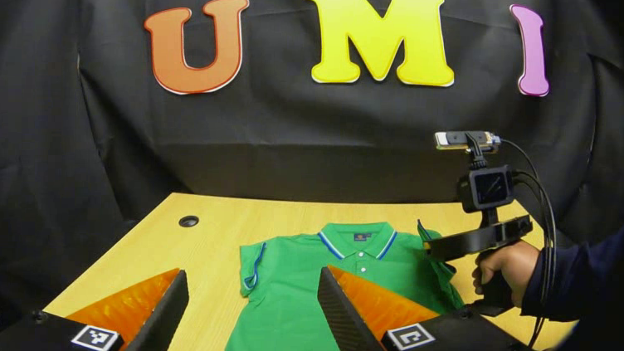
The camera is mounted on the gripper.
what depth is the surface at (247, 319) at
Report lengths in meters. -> 0.344 meters.
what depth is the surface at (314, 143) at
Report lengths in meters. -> 0.623 meters.
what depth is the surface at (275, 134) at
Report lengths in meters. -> 0.621 meters.
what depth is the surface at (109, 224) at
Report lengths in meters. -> 0.673 meters.
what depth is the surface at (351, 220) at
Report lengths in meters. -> 0.621 meters.
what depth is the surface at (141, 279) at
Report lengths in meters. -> 0.394 meters.
